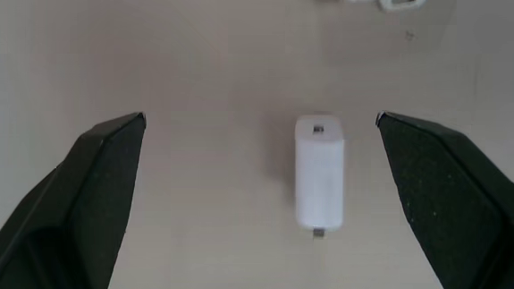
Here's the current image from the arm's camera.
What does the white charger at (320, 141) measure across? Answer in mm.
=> roughly 22 mm
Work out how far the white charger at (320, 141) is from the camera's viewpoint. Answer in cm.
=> roughly 16.4 cm
